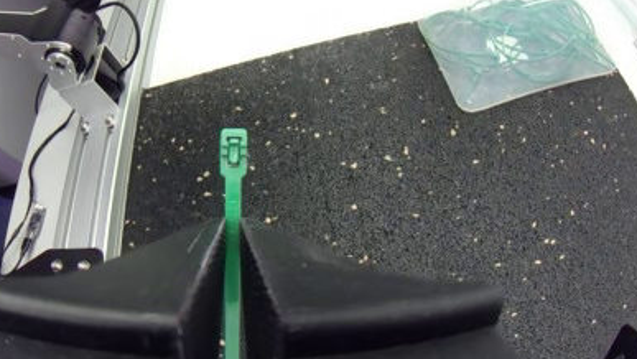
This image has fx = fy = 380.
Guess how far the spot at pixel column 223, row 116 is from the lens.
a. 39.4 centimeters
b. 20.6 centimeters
a
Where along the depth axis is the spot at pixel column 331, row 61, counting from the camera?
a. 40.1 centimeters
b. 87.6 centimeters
a
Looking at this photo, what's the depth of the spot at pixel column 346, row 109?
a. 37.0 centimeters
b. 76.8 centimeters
a
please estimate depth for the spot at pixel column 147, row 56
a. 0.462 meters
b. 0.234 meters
a
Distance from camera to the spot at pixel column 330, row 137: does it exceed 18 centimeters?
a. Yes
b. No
a
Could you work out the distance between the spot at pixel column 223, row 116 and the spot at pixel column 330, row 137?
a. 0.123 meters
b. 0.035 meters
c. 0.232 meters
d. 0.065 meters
a
